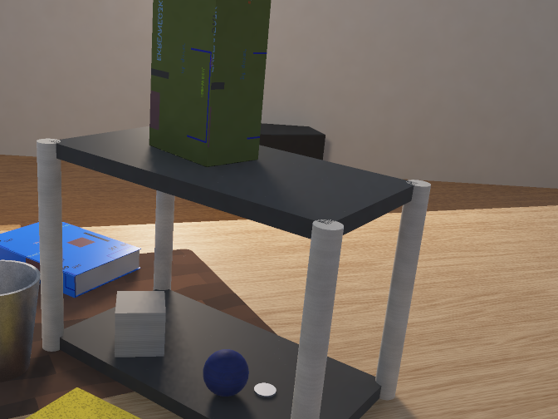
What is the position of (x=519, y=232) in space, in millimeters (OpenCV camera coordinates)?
(442, 42, 1191)

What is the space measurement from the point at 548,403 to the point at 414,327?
7.02 inches

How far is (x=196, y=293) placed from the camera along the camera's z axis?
828 mm

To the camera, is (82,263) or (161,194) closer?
(161,194)

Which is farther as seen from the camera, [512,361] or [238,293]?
[238,293]

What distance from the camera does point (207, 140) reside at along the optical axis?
0.563m

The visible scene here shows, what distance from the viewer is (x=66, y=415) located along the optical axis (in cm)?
53.2

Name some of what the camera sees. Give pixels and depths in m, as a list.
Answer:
- book (80, 255): 0.836 m
- coin (265, 390): 0.611 m
- ball (226, 372): 0.577 m

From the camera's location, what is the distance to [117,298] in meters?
0.659

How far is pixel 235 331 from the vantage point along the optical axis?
716mm

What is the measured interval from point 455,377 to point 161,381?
0.314 meters

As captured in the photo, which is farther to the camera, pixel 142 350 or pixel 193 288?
pixel 193 288

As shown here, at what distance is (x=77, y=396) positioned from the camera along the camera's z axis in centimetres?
55.7

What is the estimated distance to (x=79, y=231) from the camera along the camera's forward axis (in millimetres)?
916

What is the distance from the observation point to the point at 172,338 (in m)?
0.688

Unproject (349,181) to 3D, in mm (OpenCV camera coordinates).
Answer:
(62, -25, 568)

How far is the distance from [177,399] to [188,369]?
5.1 cm

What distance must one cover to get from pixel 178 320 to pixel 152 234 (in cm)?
31.3
